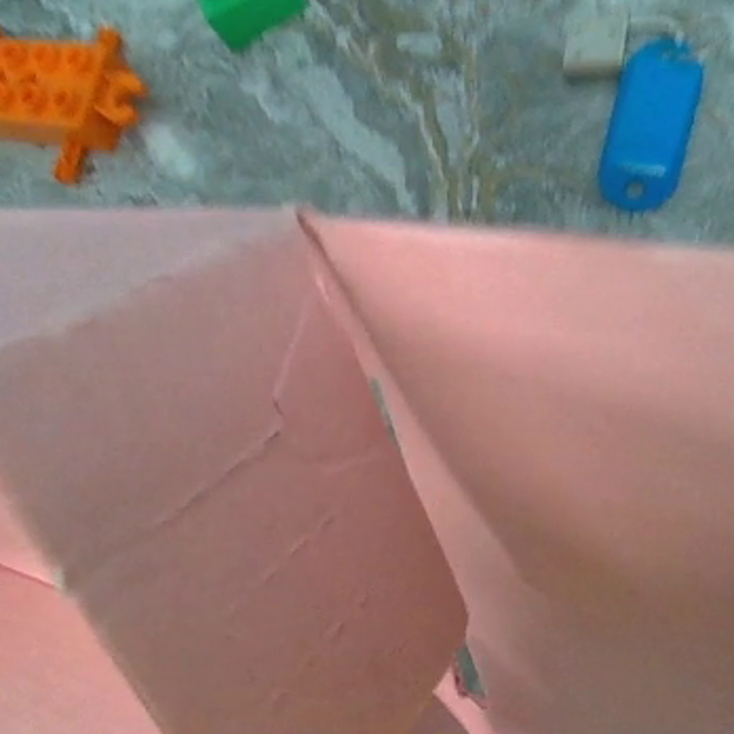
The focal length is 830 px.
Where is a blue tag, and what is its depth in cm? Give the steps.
Pixel: (644, 155)
Endpoints: (631, 210), (671, 38)
Span in pixels = sqrt((671 - 631)^2 + (210 - 38)^2) = 177 px
Real span ≈ 5.1 cm
Depth = focal length * real span / span in pixels = 830 * 5.1 / 177 = 23.9 cm
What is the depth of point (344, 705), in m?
0.07
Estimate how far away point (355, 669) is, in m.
0.08
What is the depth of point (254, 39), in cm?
29.1
